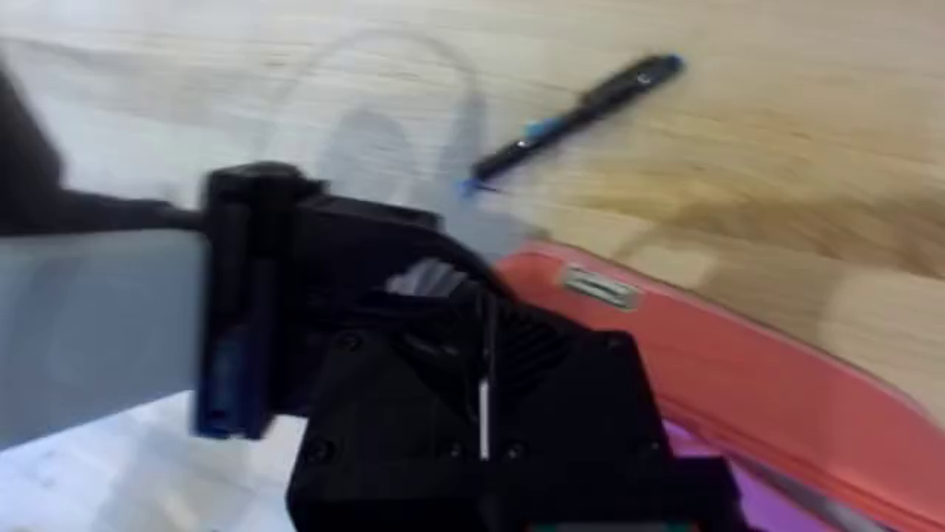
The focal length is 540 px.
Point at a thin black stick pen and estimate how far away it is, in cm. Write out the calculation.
Location: (654, 71)
Endpoints: (472, 174), (677, 56)
Apparent size = √((677 − 472)² + (174 − 56)²) = 237 px
Real size ≈ 12.6 cm
Distance = focal length × real size ÷ apparent size = 540 × 12.6 ÷ 237 = 28.7 cm
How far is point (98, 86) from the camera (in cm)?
43.5
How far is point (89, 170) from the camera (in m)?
0.436
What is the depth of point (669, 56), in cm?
28.4
